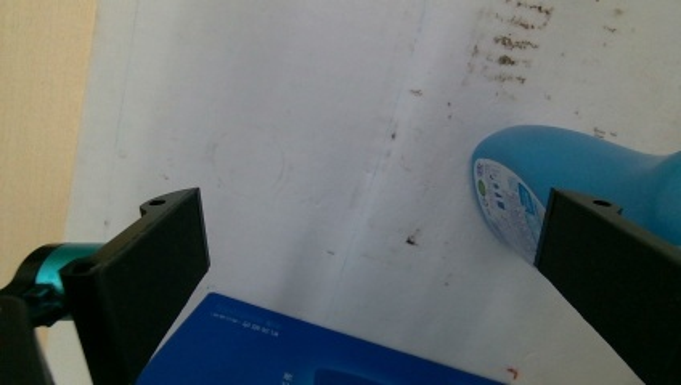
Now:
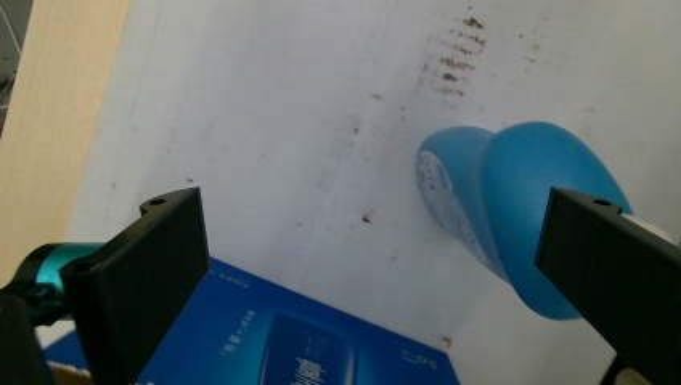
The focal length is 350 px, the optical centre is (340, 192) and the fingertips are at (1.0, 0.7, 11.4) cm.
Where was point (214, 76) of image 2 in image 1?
[213, 82]
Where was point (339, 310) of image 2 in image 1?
[384, 346]
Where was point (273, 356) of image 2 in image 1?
out of view
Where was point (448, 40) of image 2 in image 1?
[504, 13]
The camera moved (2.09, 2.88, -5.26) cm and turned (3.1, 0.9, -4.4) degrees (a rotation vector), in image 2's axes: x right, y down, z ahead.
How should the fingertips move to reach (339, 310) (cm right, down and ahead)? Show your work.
Same point in image 1: (384, 346)
Lens distortion: small
With the camera's turn undone = (384, 346) rotated by (-3.1, -0.9, 4.4) degrees = (367, 372)
Shift in y = 372 - 310 = 62 px
Pixels from centre = 372 - 192 = 180 px
Depth = (focal length * move down - pixels from centre * move ahead) / shift = (350 * 2.88 - 180 * (-5.26)) / 62 = (1008 - (-946.8)) / 62 = 1954.8 / 62 = 31.5 cm
Right of the camera = (x - centre x) * depth / focal length = (339 - 340) * 31.5 / 350 = -0.1 cm
Down from the camera = (y - centre y) * depth / focal length = (310 - 192) * 31.5 / 350 = 10.6 cm
Offset = (right, down, depth) - fingertips = (-0.1, 10.6, 31.5) - (1.0, 0.7, 11.4) = (-1.1, 9.9, 20.1) cm
Would closing now pinch that exact spot? no
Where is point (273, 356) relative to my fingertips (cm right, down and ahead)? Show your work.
Same point in image 1: out of view, so can't triangulate
Estimated depth ~ 21.5 cm
Right of the camera = (x - centre x) * depth / focal length = (273 - 340) * 21.5 / 350 = -4.1 cm
Down from the camera = (y - centre y) * depth / focal length = (356 - 192) * 21.5 / 350 = 10.1 cm
Offset = (right, down, depth) - fingertips = (-4.1, 10.1, 21.5) - (1.0, 0.7, 11.4) = (-5.1, 9.4, 10.1) cm
Would closing now pinch that exact spot? no
